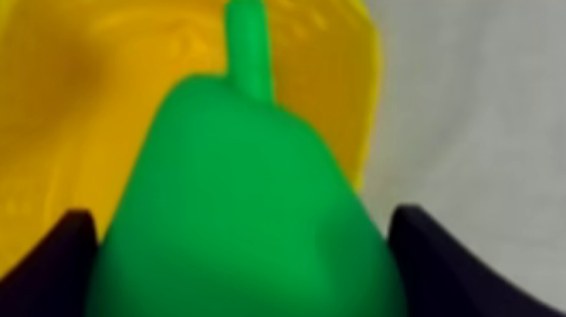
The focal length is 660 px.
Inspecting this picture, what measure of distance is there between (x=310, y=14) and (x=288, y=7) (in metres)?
0.01

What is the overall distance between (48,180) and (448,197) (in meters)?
0.27

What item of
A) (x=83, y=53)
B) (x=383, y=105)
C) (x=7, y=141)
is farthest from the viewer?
(x=383, y=105)

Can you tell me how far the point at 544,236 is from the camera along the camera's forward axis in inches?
18.16

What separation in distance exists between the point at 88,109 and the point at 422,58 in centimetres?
22.7

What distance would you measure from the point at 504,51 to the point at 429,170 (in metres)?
0.11

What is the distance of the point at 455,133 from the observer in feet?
1.48

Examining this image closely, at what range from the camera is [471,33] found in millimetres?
454

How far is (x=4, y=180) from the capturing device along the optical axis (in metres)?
0.32

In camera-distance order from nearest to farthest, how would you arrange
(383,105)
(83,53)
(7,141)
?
(7,141) < (83,53) < (383,105)

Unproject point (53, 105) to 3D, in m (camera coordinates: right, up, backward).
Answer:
(-0.136, 0.030, -0.372)

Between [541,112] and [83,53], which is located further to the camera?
[541,112]

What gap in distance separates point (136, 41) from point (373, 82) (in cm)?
16.1

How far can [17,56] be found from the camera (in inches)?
12.18

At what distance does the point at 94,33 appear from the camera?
15.17 inches

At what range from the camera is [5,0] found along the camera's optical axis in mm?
281

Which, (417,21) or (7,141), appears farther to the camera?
(417,21)

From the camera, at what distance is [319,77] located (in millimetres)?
367

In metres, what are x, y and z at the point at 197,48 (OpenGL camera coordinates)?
(-0.054, 0.069, -0.408)

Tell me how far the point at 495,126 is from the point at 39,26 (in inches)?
12.35

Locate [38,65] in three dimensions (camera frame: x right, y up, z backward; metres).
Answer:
(-0.134, 0.050, -0.340)

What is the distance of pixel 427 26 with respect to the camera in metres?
0.45

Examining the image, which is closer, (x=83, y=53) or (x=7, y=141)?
(x=7, y=141)
